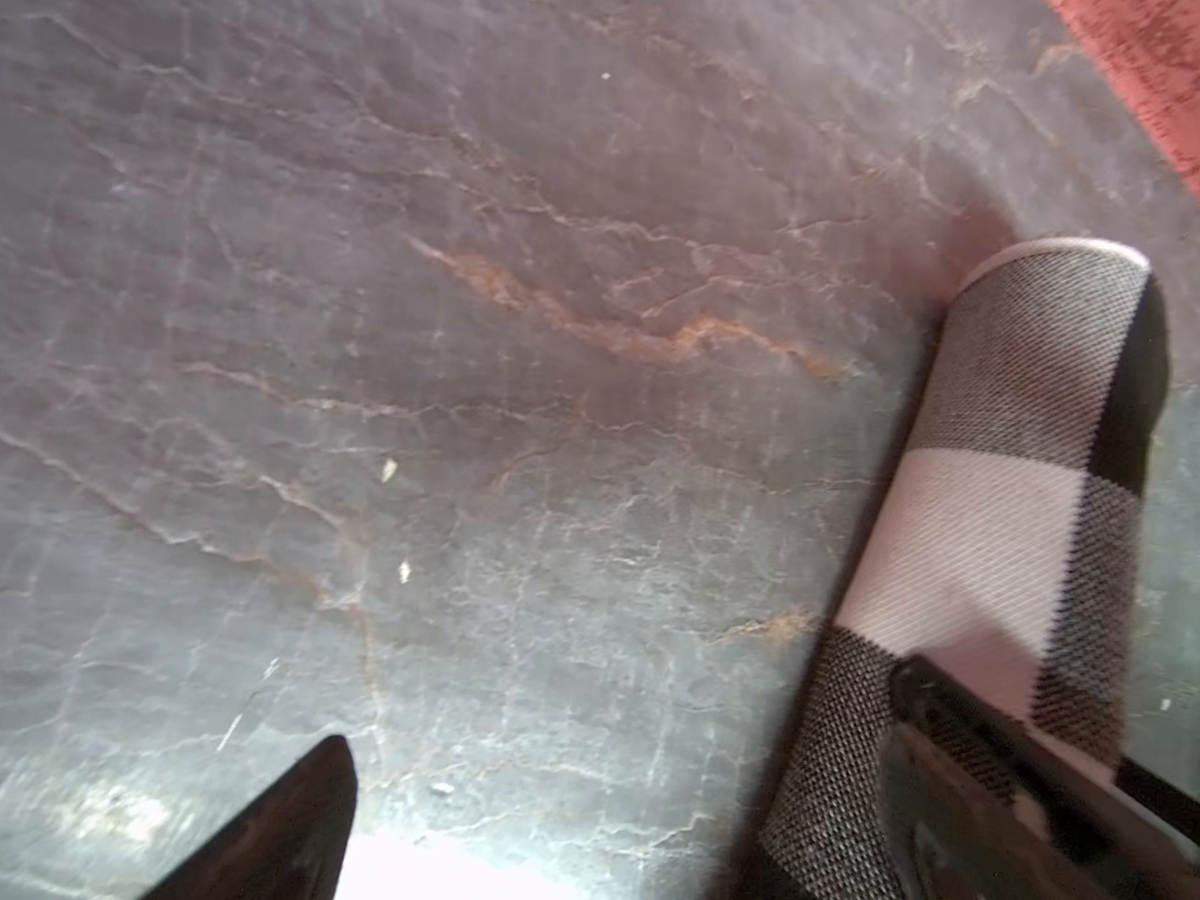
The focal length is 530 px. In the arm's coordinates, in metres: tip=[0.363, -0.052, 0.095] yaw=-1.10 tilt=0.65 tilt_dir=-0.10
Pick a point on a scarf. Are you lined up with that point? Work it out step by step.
Scarf: at (1013, 480)
Spot straight below the gripper: (523, 640)
Error right in the image ~ 0.164 m
Error up in the image ~ 0.048 m
Image right, in the arm's axes = (cos(yaw), sin(yaw)) = (cos(-1.10), sin(-1.10)) = (0.454, -0.891)
Image up, in the arm's axes = (-sin(yaw), cos(yaw)) = (0.891, 0.454)
Move = error right * image right + error up * image up = 0.164 * (0.454, -0.891) + 0.048 * (0.891, 0.454) = (0.117, -0.124) m
Target = tip + move = (0.363, -0.052) + (0.117, -0.124) = (0.480, -0.176) m
Length of the move = sqrt(0.117**2 + (-0.124)**2) = 0.170 m
Lined up (within 0.02 m)? 0.170 >= 0.02, so no
